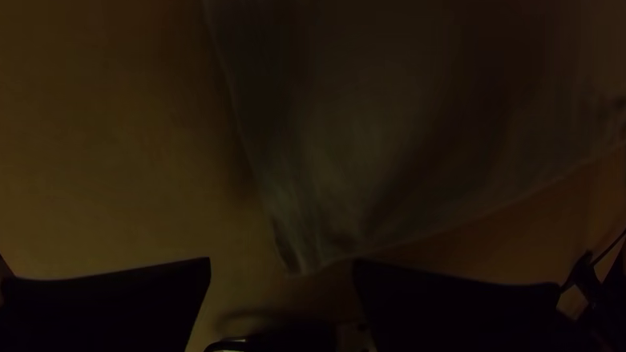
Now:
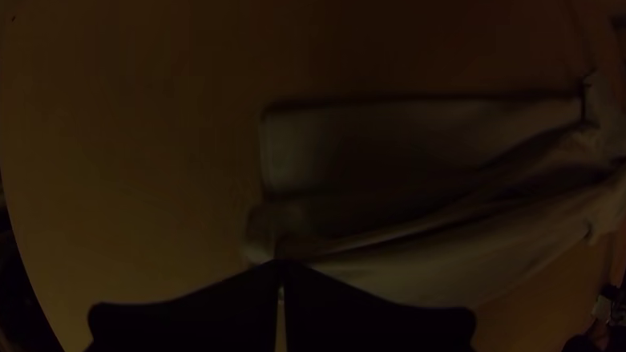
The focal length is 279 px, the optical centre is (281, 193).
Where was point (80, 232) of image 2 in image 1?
out of view
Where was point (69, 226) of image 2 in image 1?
out of view
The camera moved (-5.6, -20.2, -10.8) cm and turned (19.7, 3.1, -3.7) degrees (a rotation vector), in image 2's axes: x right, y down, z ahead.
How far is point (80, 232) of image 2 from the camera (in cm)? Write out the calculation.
Same point in image 1: out of view, so can't triangulate
Depth by eye ≈ 18.9 cm
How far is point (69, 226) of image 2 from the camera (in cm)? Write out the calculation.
Same point in image 1: out of view, so can't triangulate
Depth by eye ≈ 18.8 cm
